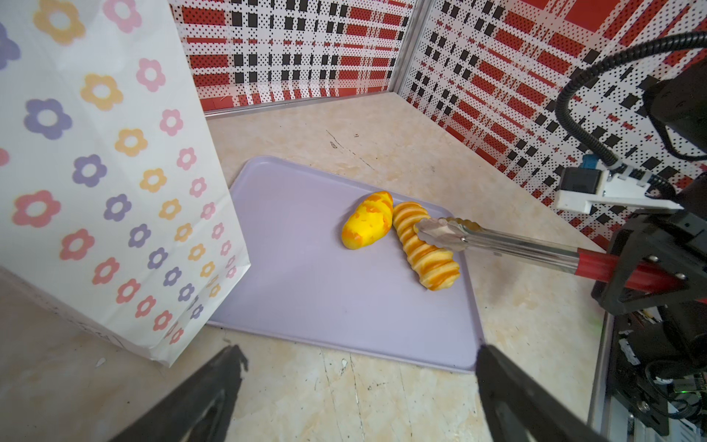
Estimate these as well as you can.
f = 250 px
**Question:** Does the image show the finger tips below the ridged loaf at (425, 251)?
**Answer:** yes

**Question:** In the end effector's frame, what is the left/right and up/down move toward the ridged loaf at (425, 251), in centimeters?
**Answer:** 9.8 cm to the right, 10.9 cm down

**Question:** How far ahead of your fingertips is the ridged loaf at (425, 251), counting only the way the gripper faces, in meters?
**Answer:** 0.234 m

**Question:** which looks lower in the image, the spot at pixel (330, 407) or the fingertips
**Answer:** the spot at pixel (330, 407)

